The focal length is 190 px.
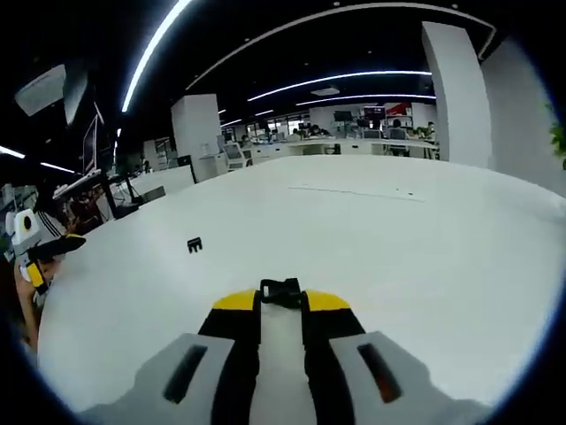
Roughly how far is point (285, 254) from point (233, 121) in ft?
20.120

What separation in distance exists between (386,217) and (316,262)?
0.141m

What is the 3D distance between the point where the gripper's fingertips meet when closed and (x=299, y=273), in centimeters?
5.1

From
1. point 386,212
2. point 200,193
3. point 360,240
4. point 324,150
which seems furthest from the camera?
point 324,150

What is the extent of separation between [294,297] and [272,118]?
6.103 metres

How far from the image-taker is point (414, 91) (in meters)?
3.191

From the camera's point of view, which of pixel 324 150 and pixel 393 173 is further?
pixel 324 150

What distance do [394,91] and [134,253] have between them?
569.3 cm

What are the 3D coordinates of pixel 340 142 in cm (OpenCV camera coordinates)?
(73.5, -86.0, 215.7)

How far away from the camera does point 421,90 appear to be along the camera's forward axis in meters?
3.013

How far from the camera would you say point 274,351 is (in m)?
0.099

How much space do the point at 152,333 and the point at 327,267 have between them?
0.593ft

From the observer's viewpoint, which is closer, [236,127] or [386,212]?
[386,212]

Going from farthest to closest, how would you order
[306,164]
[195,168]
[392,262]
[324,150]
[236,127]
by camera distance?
[236,127], [195,168], [324,150], [306,164], [392,262]

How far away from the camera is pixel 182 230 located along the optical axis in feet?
0.995

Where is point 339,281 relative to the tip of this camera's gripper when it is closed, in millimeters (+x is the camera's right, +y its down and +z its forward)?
(41, 9, 31)

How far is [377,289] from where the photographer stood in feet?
0.454

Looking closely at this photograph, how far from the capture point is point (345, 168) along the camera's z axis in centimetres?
58.5

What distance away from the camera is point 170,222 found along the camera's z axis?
34.5 cm

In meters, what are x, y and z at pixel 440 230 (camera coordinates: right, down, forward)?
(0.220, 0.027, 0.188)

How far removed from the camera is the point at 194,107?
3.845 meters

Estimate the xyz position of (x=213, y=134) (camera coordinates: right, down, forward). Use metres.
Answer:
(-1.810, -2.029, 4.370)

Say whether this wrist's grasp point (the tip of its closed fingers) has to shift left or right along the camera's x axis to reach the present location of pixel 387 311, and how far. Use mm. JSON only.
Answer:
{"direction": "right", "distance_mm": 72}

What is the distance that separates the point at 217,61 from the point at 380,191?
13.062 feet

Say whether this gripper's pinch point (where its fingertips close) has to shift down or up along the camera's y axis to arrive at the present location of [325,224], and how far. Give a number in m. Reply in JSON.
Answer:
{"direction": "up", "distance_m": 0.037}

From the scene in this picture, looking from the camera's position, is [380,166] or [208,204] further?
[380,166]

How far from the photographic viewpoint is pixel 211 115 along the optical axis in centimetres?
425.3
